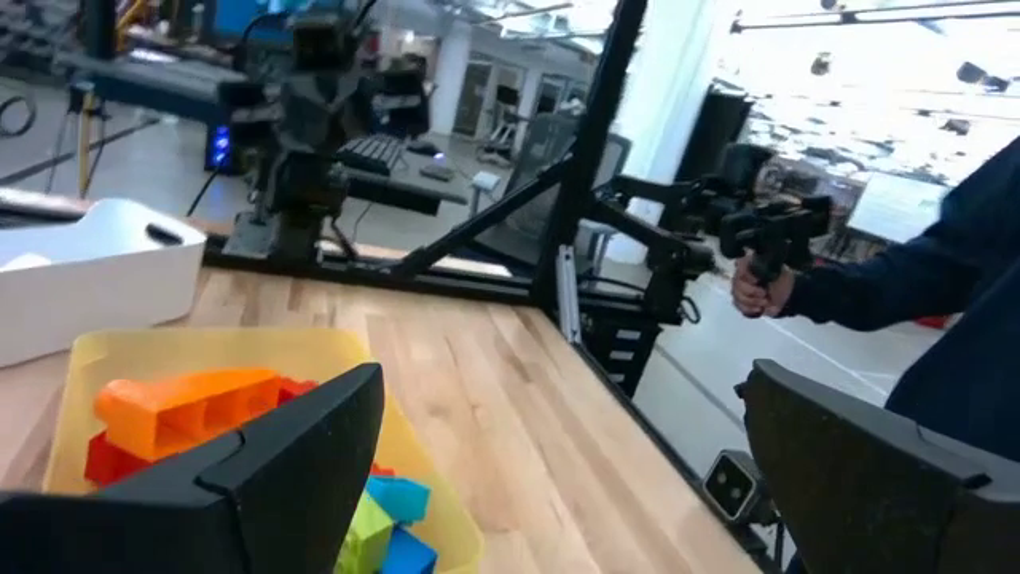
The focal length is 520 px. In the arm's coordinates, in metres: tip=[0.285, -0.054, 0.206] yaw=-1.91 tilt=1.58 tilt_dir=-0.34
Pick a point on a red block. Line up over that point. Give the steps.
Red block: pixel (112, 463)
Where the gripper would land: below the image
Offset right in the image ≈ -0.198 m
Offset up in the image ≈ 0.147 m
Image right, in the arm's axes = (cos(yaw), sin(yaw)) = (cos(-1.91), sin(-1.91)) = (-0.333, -0.943)
Image up, in the arm's axes = (-sin(yaw), cos(yaw)) = (0.943, -0.333)
Move = offset right · image right + offset up · image up = -0.198 · (-0.333, -0.943) + 0.147 · (0.943, -0.333) = (0.205, 0.138) m
Target = tip + move = (0.285, -0.054) + (0.205, 0.138) = (0.490, 0.084) m
Length of the move = √(0.205² + 0.138²) = 0.247 m
Lined up before moving (within 0.02 m)? 0.247 ≥ 0.02, so no
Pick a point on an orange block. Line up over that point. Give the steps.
Orange block: pixel (164, 415)
Where the gripper would land: below the image
Offset right in the image ≈ -0.174 m
Offset up in the image ≈ 0.155 m
Image right, in the arm's axes = (cos(yaw), sin(yaw)) = (cos(-1.91), sin(-1.91)) = (-0.333, -0.943)
Image up, in the arm's axes = (-sin(yaw), cos(yaw)) = (0.943, -0.333)
Move = offset right · image right + offset up · image up = -0.174 · (-0.333, -0.943) + 0.155 · (0.943, -0.333) = (0.204, 0.112) m
Target = tip + move = (0.285, -0.054) + (0.204, 0.112) = (0.489, 0.058) m
Length of the move = √(0.204² + 0.112²) = 0.233 m
Lined up before moving (within 0.02 m)? 0.233 ≥ 0.02, so no
